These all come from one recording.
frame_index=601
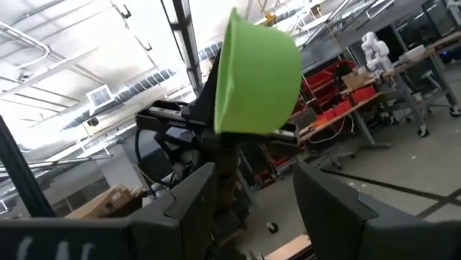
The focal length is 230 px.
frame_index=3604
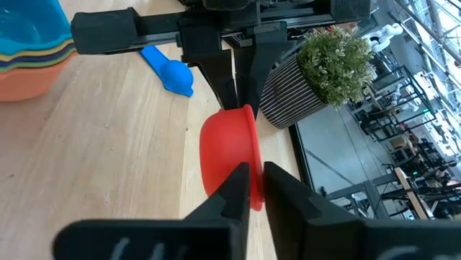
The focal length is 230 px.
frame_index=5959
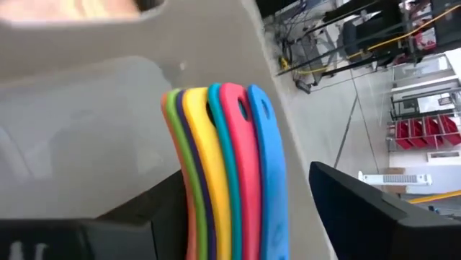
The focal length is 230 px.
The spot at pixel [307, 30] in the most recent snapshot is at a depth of nine feet.
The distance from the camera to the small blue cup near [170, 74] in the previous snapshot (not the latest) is one foot.
